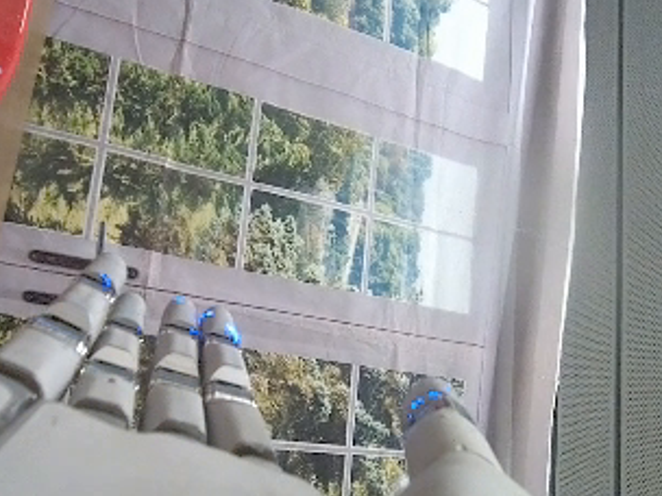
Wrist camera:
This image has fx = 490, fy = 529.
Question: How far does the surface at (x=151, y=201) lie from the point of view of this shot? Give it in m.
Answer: 0.626 m

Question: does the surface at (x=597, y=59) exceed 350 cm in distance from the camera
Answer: no

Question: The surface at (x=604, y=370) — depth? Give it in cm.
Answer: 150.3 cm

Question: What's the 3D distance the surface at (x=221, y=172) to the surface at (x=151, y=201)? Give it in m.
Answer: 0.105 m

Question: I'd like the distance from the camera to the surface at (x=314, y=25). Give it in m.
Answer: 0.792 m

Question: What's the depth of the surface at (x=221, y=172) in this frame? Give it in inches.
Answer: 26.7 in

